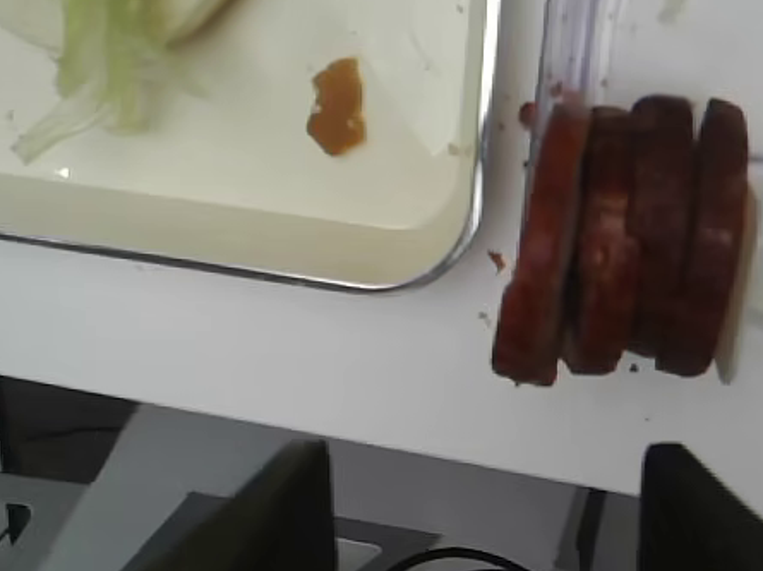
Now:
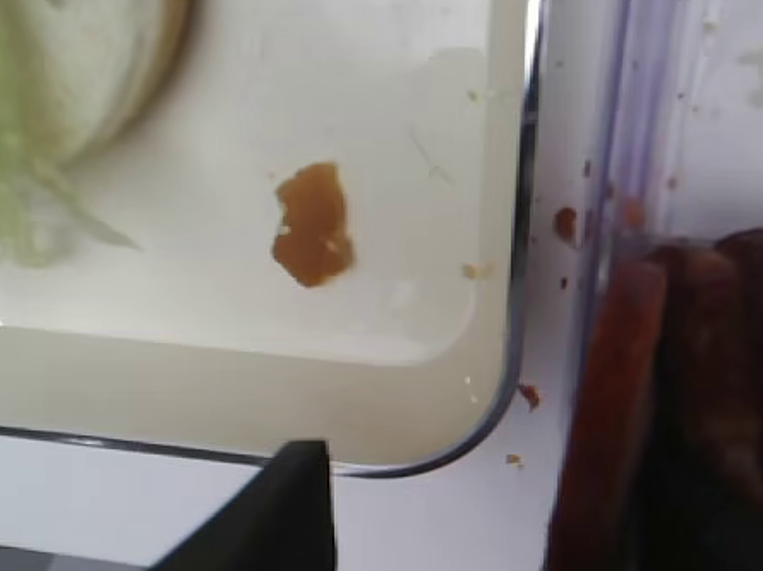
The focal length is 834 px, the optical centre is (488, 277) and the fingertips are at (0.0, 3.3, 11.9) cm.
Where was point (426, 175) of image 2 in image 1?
[422, 71]
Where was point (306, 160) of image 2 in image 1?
[336, 56]
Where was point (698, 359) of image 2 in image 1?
[593, 155]
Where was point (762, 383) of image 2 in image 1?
[632, 172]
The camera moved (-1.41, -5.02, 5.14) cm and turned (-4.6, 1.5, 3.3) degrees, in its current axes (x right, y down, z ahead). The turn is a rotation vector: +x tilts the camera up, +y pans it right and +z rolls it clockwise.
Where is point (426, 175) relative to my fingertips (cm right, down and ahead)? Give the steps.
Same point in image 1: (422, 71)
Lens distortion: small
With the camera's turn undone = (422, 71) rotated by (4.6, -1.5, -3.3) degrees = (384, 3)
Shift in y = 3 - 175 = -172 px
Pixels from centre = 3 - 277 = -274 px
Depth = (focal length * move down - pixels from centre * move ahead) / shift = (834 * (-5.02) - (-274) * 5.14) / (-172) = (-4186.68 - (-1408.36)) / (-172) = -2778.32 / (-172) = 16.2 cm
Right of the camera = (x - centre x) * depth / focal length = (426 - 488) * 16.2 / 834 = -1.2 cm
Down from the camera = (y - centre y) * depth / focal length = (175 - 277) * 16.2 / 834 = -2.0 cm
From the fingertips = (right, down, depth) - fingertips = (-1.2, -2.0, 16.2) - (0.0, 3.3, 11.9) = (-1.2, -5.3, 4.3) cm
Would closing now pinch that exact spot? no
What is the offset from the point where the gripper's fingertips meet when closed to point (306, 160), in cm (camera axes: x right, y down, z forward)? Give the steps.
Same point in image 1: (336, 56)
Lens distortion: small
With the camera's turn undone = (336, 56) rotated by (4.6, -1.5, -3.3) degrees = (294, -9)
Shift in y = -9 - 160 = -169 px
Pixels from centre = -9 - 277 = -286 px
Depth = (focal length * move down - pixels from centre * move ahead) / shift = (834 * (-5.02) - (-286) * 5.14) / (-169) = (-4186.68 - (-1470.04)) / (-169) = -2716.64 / (-169) = 16.1 cm
Right of the camera = (x - centre x) * depth / focal length = (306 - 488) * 16.1 / 834 = -3.5 cm
Down from the camera = (y - centre y) * depth / focal length = (160 - 277) * 16.1 / 834 = -2.3 cm
From the fingertips = (right, down, depth) - fingertips = (-3.5, -2.3, 16.1) - (0.0, 3.3, 11.9) = (-3.5, -5.6, 4.2) cm
Would closing now pinch that exact spot? no
